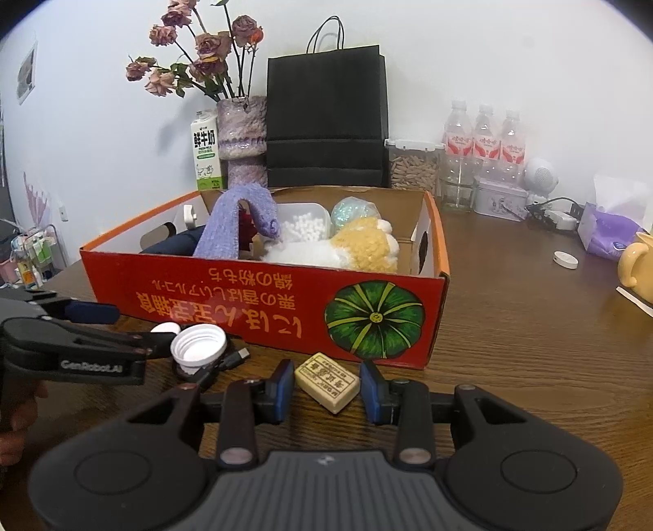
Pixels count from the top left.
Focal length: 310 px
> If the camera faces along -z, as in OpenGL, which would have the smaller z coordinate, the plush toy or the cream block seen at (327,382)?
the plush toy
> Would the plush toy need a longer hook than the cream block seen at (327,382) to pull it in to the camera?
yes
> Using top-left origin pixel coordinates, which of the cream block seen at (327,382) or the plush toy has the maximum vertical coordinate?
the cream block
